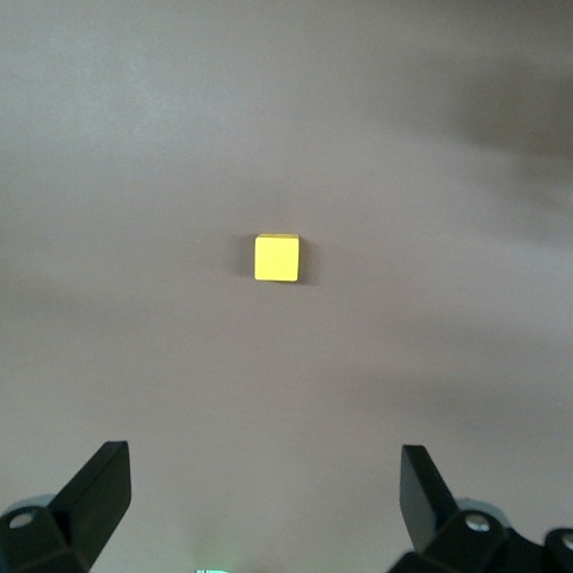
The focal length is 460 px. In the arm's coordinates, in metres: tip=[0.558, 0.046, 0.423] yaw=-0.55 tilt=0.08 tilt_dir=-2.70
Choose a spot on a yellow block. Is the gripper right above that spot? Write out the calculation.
Yellow block: pixel (277, 251)
Going straight down, the gripper lands at: (302, 275)
Error right in the image ≈ -0.027 m
Error up in the image ≈ 0.035 m
Image right, in the arm's axes = (cos(yaw), sin(yaw)) = (cos(-0.55), sin(-0.55)) = (0.853, -0.523)
Image up, in the arm's axes = (-sin(yaw), cos(yaw)) = (0.523, 0.853)
Move = error right · image right + error up · image up = -0.027 · (0.853, -0.523) + 0.035 · (0.523, 0.853) = (-0.005, 0.044) m
Target = tip + move = (0.558, 0.046) + (-0.005, 0.044) = (0.553, 0.090) m
Distance to move = √((-0.005)² + 0.044²) = 0.044 m
Lined up (within 0.02 m)? 0.044 ≥ 0.02, so no
